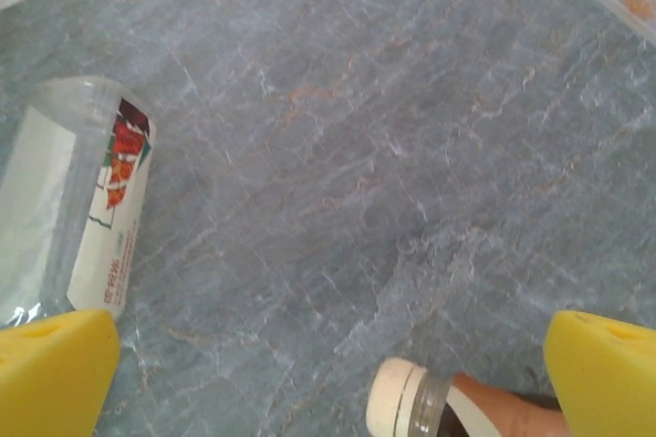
**If the white-capped bottle at (412, 406) is towed to the right on screen, is it being pulled toward the white-labelled bottle at (60, 204)?**
No

**Suppose a haze effect is added that grows stronger toward the bottom of the picture; which of the white-capped bottle at (412, 406) or the white-labelled bottle at (60, 204) looks hazier?**
The white-capped bottle

**After exchanging the two side halves of this picture, would the right half contain the white-labelled bottle at (60, 204)?**
Yes

